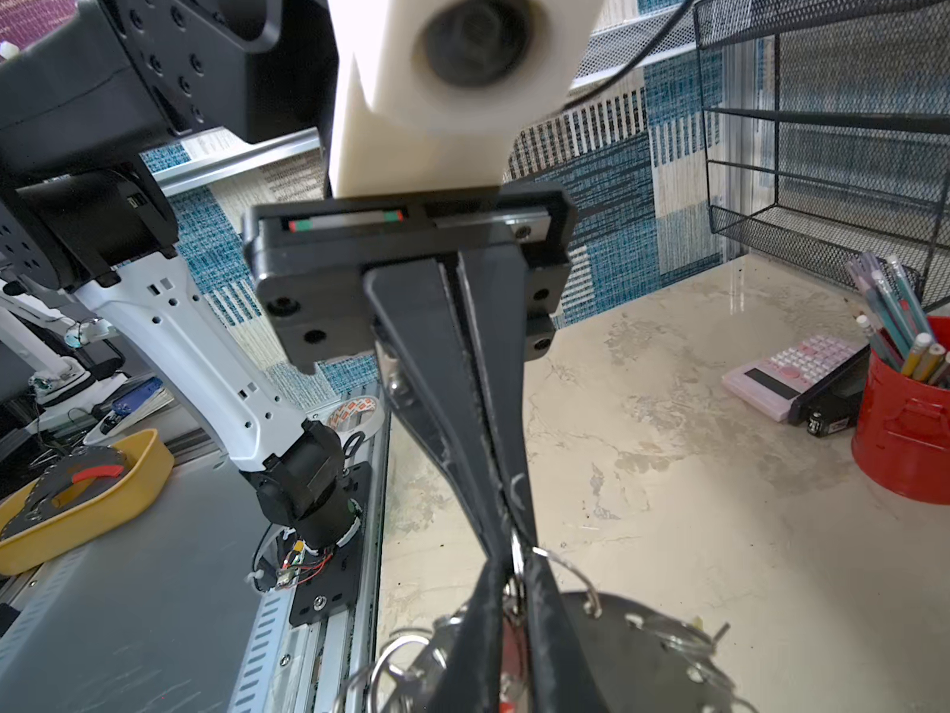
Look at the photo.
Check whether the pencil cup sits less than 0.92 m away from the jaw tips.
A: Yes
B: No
A

